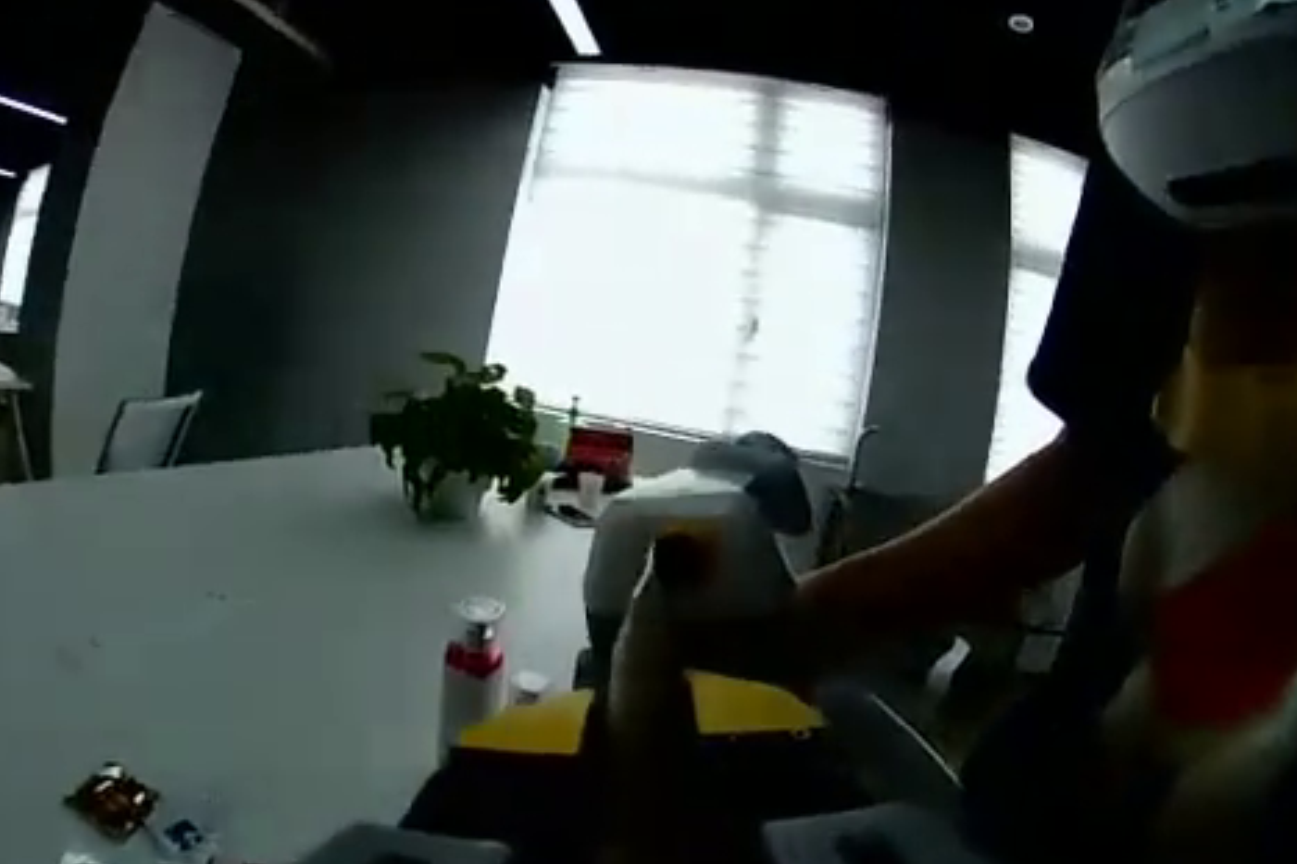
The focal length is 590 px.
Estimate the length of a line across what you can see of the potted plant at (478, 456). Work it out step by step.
Actual span ≈ 32.8 cm
Opposite edges: (407, 392), (521, 494)
Apparent span = √((521 - 407)² + (494 - 392)²) = 153 px
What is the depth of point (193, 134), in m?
2.25
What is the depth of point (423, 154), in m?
2.87
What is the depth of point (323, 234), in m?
2.98
